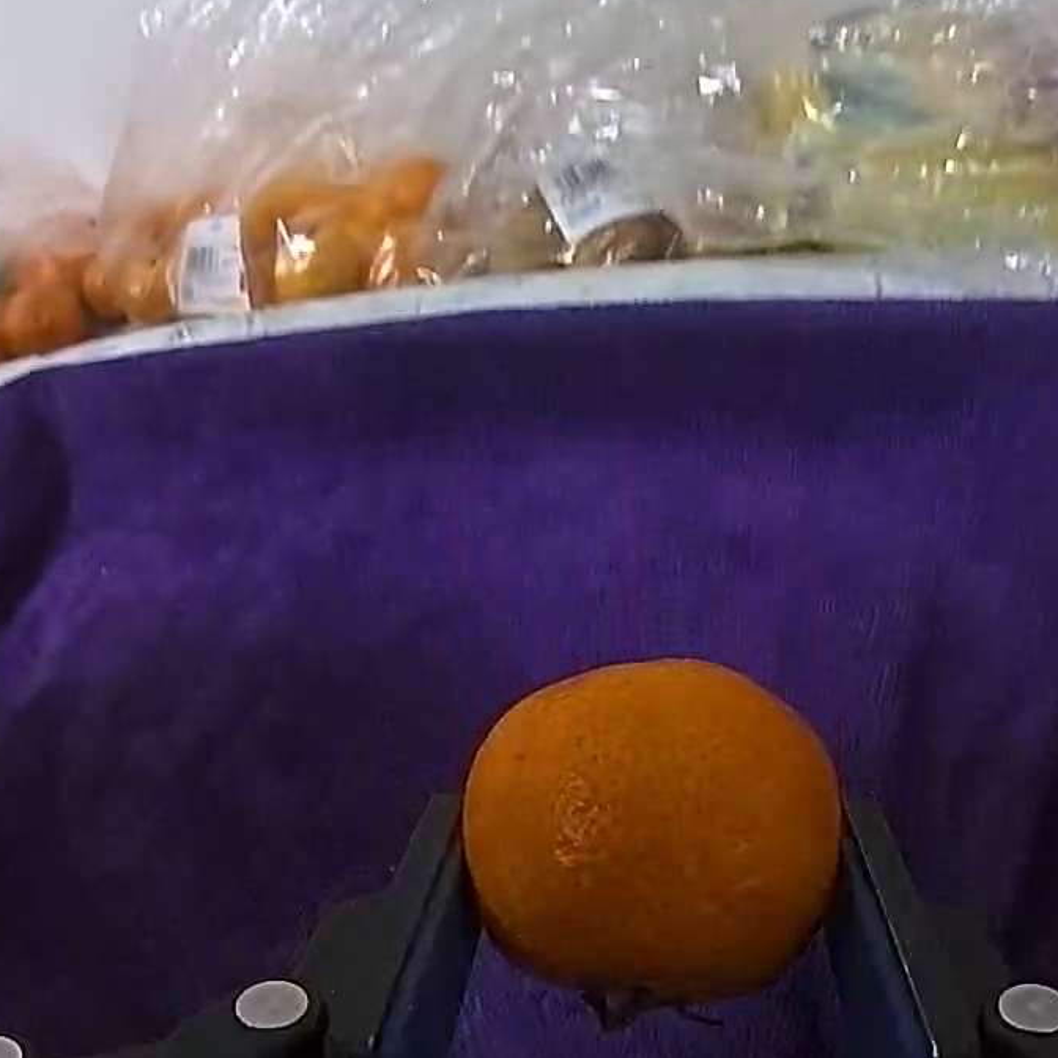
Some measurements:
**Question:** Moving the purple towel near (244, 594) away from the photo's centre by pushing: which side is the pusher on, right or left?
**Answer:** right

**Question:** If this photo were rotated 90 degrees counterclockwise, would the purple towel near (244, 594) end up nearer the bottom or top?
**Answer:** bottom

